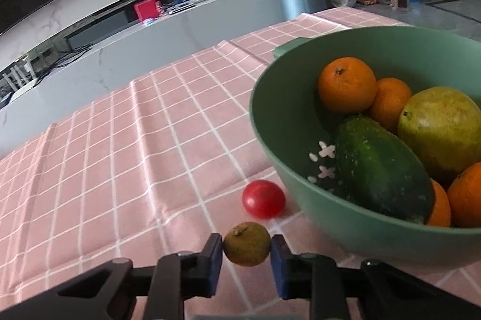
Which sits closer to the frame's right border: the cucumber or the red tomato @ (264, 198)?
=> The cucumber
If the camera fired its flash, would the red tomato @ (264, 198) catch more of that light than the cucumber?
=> No
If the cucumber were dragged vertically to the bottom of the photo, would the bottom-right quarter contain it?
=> Yes
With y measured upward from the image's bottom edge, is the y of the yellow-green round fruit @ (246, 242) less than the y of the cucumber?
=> Yes
